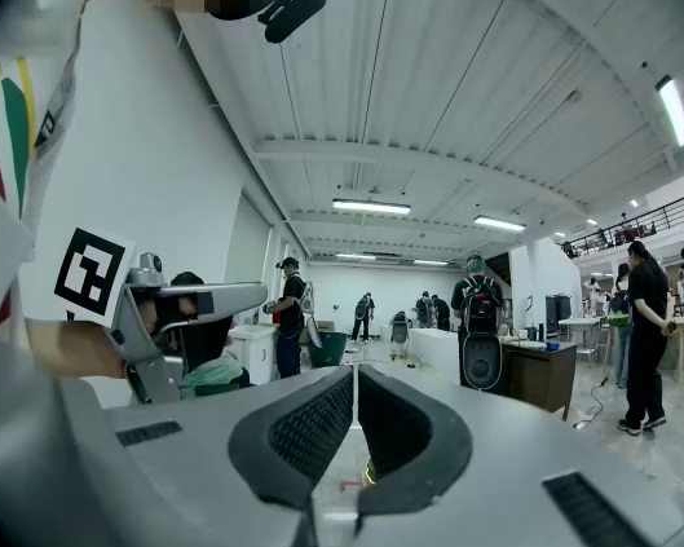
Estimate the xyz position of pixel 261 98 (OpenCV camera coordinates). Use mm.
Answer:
(-792, -1647, 1422)

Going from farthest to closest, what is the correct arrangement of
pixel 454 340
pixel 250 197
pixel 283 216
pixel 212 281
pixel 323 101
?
pixel 283 216, pixel 454 340, pixel 250 197, pixel 212 281, pixel 323 101

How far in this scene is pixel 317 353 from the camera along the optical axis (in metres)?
3.295

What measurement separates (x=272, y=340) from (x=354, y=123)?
2575 millimetres

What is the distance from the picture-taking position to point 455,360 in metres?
3.166

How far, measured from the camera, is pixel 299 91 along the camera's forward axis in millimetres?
1359

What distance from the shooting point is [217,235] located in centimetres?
188.4

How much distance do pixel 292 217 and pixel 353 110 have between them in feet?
8.476

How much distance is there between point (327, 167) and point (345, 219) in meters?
1.487

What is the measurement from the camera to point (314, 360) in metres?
3.316

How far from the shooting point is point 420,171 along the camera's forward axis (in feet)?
7.620

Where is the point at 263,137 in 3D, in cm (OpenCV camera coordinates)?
(-94.2, -157.1, 193.5)

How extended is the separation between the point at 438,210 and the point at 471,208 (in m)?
0.613

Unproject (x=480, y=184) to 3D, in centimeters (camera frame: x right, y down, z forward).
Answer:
(203.4, -132.5, 233.9)

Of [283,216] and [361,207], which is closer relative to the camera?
[361,207]

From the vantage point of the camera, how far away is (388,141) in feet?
6.139

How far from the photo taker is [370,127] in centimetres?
173.9

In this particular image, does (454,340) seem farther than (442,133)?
Yes

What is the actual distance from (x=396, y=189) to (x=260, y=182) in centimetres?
209.3

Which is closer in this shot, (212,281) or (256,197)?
(212,281)

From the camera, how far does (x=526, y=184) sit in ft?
6.407

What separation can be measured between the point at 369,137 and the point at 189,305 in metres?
2.356

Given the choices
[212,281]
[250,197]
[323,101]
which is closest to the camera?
[323,101]
